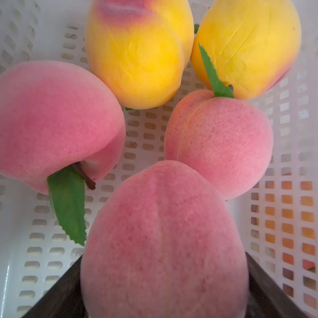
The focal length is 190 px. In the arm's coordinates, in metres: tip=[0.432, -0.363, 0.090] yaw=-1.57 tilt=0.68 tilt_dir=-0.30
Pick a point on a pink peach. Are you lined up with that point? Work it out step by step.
Pink peach: at (163, 251)
Where the gripper would land, going straight down: (162, 264)
Error right in the picture ≈ -0.008 m
Error up in the picture ≈ 0.015 m
Picture right, in the arm's axes = (cos(yaw), sin(yaw)) = (cos(-1.57), sin(-1.57)) = (0.001, -1.000)
Picture up, in the arm's axes = (-sin(yaw), cos(yaw)) = (1.000, 0.001)
Move = error right × picture right + error up × picture up = -0.008 × (0.001, -1.000) + 0.015 × (1.000, 0.001) = (0.015, 0.008) m
Goal = tip + move = (0.432, -0.363) + (0.015, 0.008) = (0.447, -0.355) m
Length of the move = √(0.015² + 0.008²) = 0.017 m
Lined up (within 0.02 m)? 0.017 < 0.02, so yes
